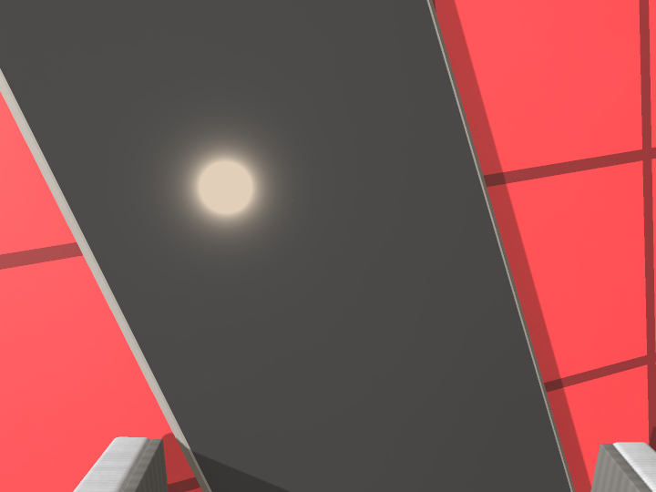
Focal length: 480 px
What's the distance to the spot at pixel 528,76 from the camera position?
~10.5 cm.
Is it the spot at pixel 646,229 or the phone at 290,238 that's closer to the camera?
The phone at 290,238.
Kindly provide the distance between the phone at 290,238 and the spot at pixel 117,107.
~3.7 cm.
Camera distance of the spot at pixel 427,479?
~10.4 cm.
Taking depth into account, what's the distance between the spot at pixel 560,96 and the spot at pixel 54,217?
~10.7 cm.
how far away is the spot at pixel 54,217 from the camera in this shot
~8.7 cm.
